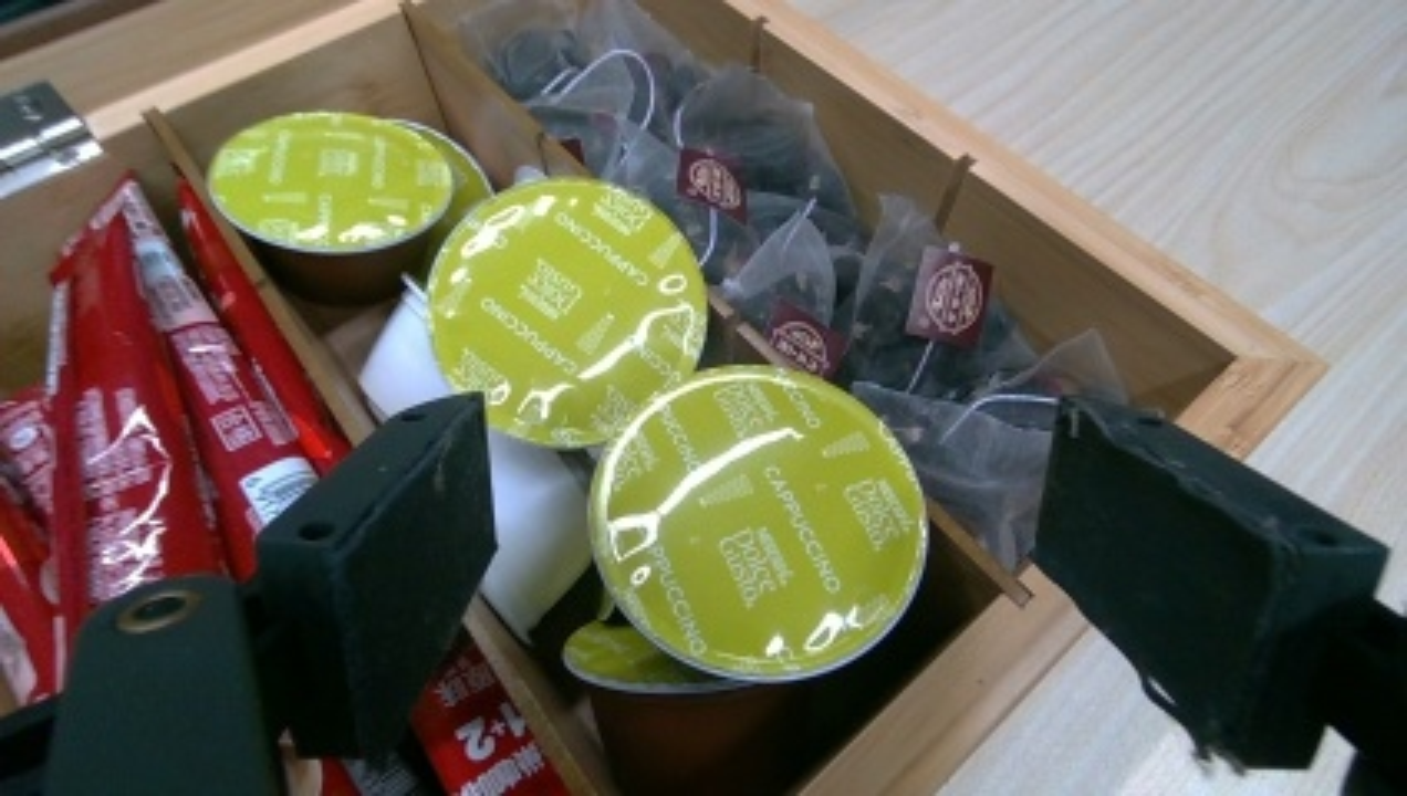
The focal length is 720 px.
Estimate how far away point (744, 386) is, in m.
0.125
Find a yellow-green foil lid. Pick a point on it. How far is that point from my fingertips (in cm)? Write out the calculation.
Where the fingertips would meet: at (765, 446), depth ≈ 11.4 cm
Yellow-green foil lid: at (758, 525), depth ≈ 11.3 cm
Forward = object depth - fingertip depth = 11.3 - 11.4 = -0.1 cm
Right of the fingertips ≈ -0.1 cm
Down from the fingertips ≈ 1.2 cm
Distance = sqrt(forward^2 + right^2 + down^2) = sqrt((-0.1)^2 + (-0.1)^2 + 1.2^2) = 1.2 cm
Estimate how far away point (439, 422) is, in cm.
8.6
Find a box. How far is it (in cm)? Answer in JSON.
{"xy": [1212, 369], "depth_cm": 14.0}
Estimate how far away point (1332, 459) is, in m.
0.206
